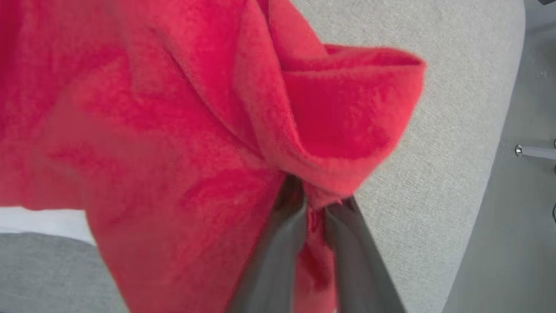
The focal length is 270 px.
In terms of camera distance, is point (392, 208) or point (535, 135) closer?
point (392, 208)

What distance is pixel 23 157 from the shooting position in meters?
0.130

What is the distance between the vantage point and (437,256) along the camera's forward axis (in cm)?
24.6

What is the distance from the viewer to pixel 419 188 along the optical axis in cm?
23.4

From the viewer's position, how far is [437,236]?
0.245m

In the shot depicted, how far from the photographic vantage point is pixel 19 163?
0.131 metres

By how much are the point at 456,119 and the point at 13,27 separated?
0.315 meters

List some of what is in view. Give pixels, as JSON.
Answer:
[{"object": "thin cable", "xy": [554, 209]}]

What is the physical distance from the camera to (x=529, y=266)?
941 millimetres

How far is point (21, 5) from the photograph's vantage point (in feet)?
0.385

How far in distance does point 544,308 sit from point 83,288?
59.66 inches

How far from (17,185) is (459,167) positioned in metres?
0.321

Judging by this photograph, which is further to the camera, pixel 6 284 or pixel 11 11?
pixel 6 284

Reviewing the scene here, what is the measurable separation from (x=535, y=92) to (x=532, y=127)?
5.37 inches

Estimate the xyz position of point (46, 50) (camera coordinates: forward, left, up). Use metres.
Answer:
(0.122, 0.101, 0.046)

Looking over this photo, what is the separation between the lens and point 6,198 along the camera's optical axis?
0.459 feet

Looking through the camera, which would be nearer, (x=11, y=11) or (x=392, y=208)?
(x=11, y=11)

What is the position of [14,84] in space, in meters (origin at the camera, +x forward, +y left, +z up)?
(0.126, 0.118, 0.032)
